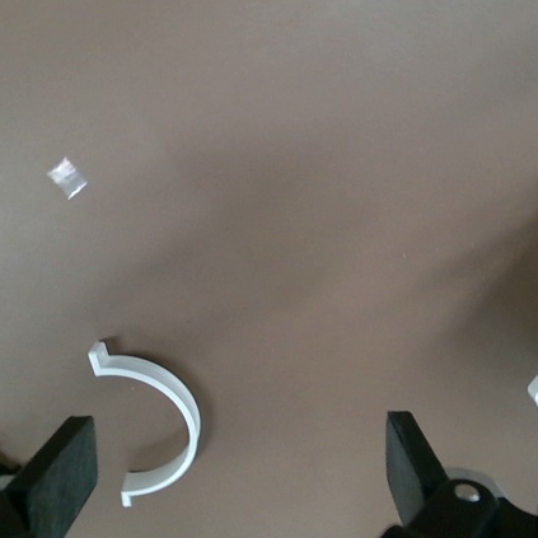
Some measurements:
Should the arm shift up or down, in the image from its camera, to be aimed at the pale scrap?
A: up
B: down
A
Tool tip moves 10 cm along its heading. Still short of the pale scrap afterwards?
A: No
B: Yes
B
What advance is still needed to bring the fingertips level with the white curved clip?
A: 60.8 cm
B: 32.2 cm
B
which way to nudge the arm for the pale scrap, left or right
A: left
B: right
A
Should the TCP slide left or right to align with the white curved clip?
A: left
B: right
A
